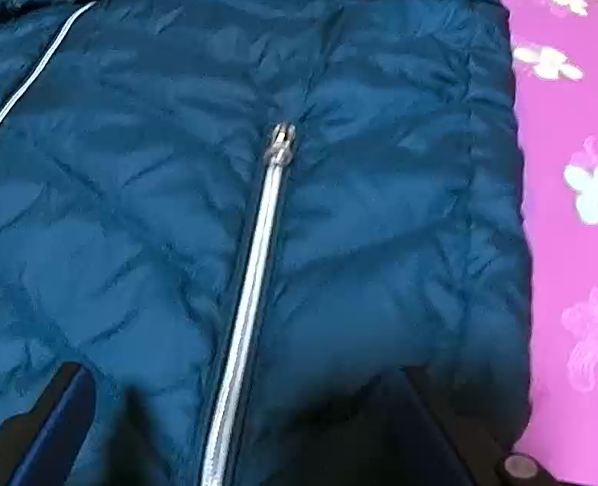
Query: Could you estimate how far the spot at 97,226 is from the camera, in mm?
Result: Roughly 164 millimeters from the viewpoint.
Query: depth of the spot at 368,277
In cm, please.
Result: About 14.9 centimeters from the camera.
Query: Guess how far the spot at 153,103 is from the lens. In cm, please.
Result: That's 19.9 centimeters.
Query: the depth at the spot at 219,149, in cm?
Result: Approximately 18.4 centimeters.
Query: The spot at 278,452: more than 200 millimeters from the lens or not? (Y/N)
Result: N
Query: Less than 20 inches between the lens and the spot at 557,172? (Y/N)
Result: Y
